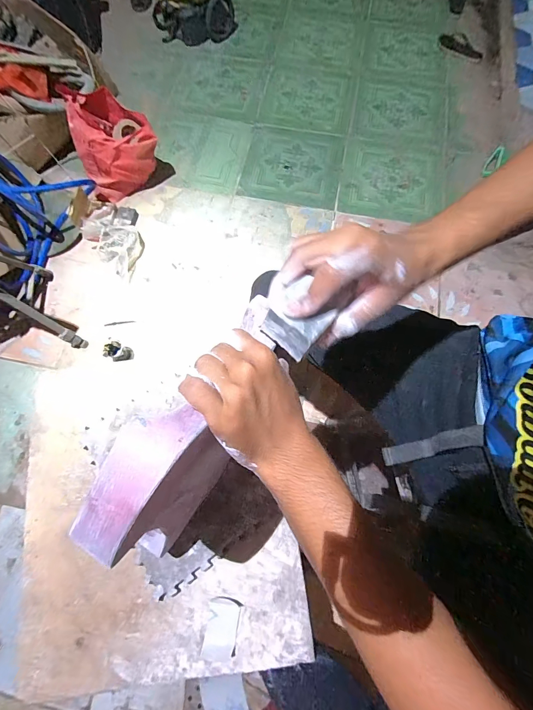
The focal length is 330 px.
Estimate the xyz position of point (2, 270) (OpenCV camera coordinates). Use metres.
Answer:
(-0.846, -0.272, 1.049)

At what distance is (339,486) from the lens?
0.829 ft

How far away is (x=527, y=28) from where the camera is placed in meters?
1.39

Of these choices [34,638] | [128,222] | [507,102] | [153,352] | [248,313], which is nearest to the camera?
[248,313]

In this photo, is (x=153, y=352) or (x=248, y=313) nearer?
(x=248, y=313)

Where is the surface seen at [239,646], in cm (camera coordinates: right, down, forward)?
(-4.0, 43.7, 49.0)

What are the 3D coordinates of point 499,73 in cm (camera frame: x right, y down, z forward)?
(97.4, -118.0, 137.0)

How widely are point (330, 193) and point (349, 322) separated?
1.16 meters

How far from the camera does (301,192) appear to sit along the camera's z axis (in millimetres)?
1271

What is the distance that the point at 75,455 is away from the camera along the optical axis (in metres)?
0.58

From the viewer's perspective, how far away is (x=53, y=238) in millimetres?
1177

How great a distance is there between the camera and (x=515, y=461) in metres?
0.33

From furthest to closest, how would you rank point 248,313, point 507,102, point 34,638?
point 507,102 → point 34,638 → point 248,313

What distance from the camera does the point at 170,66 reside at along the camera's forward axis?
1459 mm

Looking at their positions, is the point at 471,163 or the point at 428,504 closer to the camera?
the point at 428,504

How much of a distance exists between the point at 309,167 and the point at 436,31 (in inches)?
39.17

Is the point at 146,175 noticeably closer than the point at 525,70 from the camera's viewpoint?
Yes

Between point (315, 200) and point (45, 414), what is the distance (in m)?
1.12

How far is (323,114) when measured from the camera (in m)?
1.37

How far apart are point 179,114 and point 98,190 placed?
0.50 m

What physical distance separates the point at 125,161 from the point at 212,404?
1.20 metres

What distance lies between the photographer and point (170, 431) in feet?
0.72

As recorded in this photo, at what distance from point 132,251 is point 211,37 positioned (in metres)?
1.17
